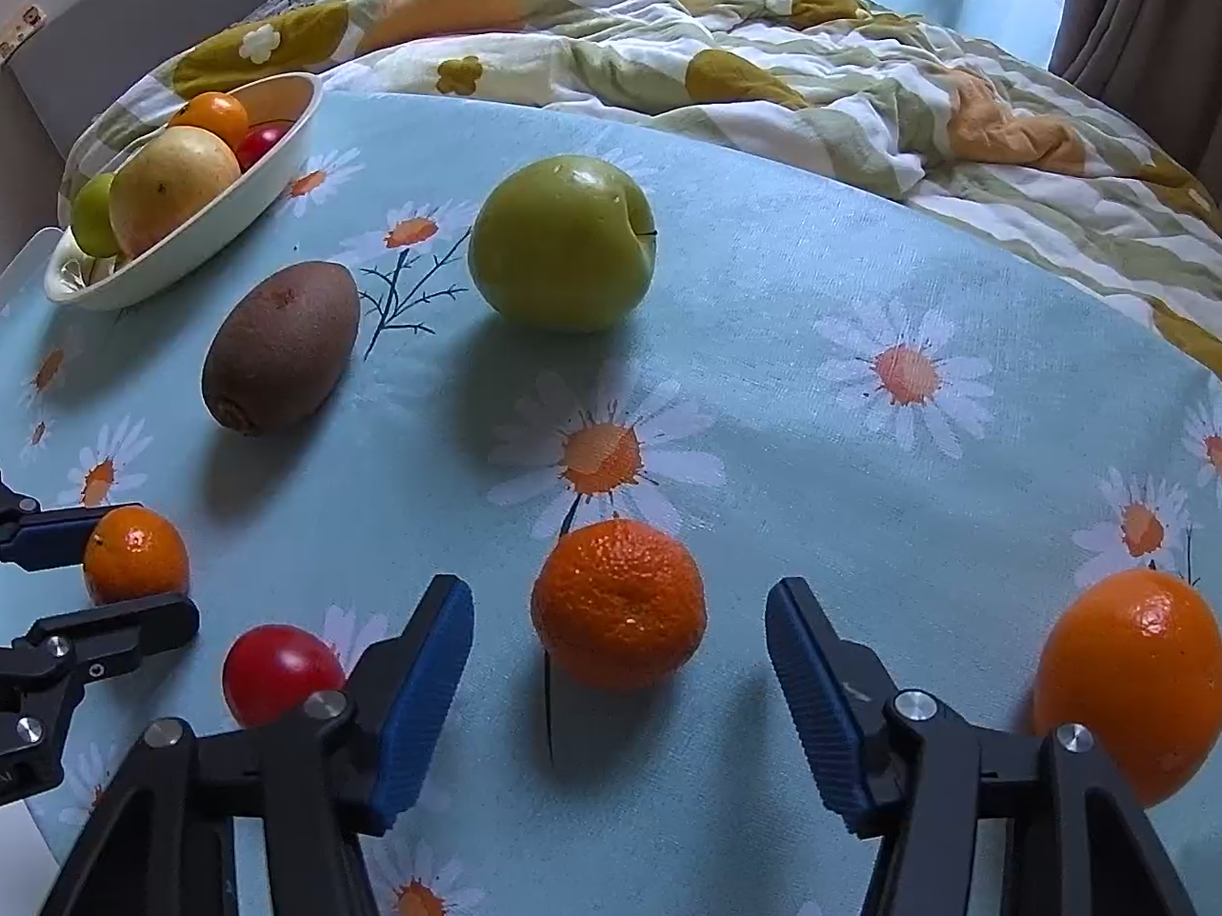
- One person says the red tomato at x=271, y=666 is left of the green apple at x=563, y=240 in the camera view; another says right. Which word did the mistaken person use: right or left?
- right
- In the camera's image, would moving the red tomato at x=271, y=666 straight to the left head it toward the big orange at x=615, y=606?
- no
